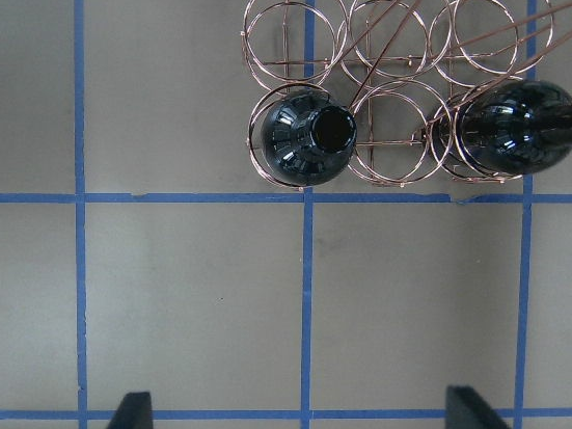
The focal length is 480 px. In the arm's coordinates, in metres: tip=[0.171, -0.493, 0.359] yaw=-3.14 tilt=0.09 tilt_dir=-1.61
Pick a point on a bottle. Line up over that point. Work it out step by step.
Bottle: at (309, 131)
Going straight down, the gripper lands at: (271, 275)
Error right in the picture ≈ 0.016 m
Error up in the picture ≈ 0.107 m
Picture right, in the arm's axes = (cos(yaw), sin(yaw)) = (cos(-3.14), sin(-3.14)) = (-1.000, -0.002)
Picture up, in the arm's axes = (-sin(yaw), cos(yaw)) = (0.002, -1.000)
Move = error right × picture right + error up × picture up = 0.016 × (-1.000, -0.002) + 0.107 × (0.002, -1.000) = (-0.016, -0.107) m
Target = tip + move = (0.171, -0.493) + (-0.016, -0.107) = (0.155, -0.600) m
Distance to move = √((-0.016)² + (-0.107)²) = 0.108 m
Lined up already (within 0.02 m)? 0.108 ≥ 0.02, so no
